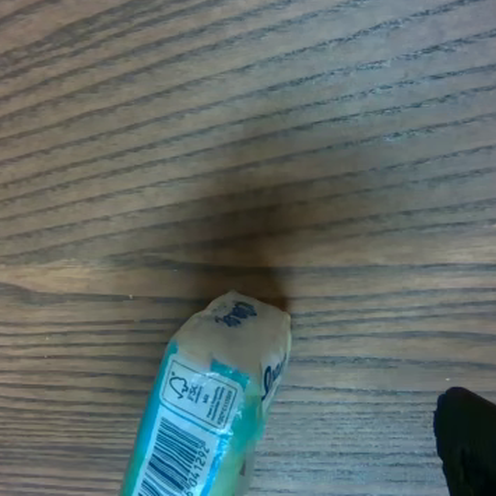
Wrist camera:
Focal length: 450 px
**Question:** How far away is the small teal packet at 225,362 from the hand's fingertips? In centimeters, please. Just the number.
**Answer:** 1.0

